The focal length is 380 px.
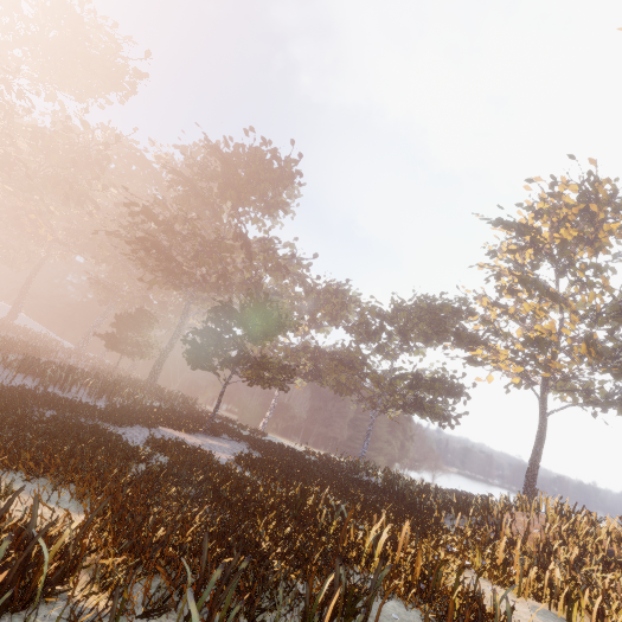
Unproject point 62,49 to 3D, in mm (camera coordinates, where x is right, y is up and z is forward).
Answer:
(-24838, 26430, 38926)

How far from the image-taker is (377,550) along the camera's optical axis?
896 centimetres

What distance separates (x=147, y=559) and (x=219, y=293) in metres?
30.6

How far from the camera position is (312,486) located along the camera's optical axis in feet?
49.6

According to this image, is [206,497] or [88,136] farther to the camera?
[88,136]

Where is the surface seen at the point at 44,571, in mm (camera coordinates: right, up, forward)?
(-2816, -2765, 4353)

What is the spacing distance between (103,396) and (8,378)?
19.0ft

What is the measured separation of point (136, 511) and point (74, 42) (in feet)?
169

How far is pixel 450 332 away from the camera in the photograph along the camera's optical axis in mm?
34903

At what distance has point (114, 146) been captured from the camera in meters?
61.8

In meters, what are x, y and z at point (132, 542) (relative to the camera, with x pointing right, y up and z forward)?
(-2.67, -3.48, 6.07)

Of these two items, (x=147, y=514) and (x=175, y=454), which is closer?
(x=147, y=514)

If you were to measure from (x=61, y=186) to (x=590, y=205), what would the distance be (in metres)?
52.0

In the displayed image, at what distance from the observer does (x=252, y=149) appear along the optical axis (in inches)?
1477

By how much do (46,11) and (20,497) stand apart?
158 feet

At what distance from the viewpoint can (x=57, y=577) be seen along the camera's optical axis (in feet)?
15.8

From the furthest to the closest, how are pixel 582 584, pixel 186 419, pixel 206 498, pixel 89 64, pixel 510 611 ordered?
1. pixel 89 64
2. pixel 186 419
3. pixel 582 584
4. pixel 206 498
5. pixel 510 611

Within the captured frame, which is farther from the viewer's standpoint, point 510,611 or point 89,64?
point 89,64

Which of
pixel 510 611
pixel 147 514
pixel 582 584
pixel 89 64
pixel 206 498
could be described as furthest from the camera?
pixel 89 64

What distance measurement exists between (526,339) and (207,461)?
25504 mm

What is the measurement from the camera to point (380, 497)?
19.2m

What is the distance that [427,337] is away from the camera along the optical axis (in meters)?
39.5

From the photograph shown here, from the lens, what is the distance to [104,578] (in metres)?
5.57
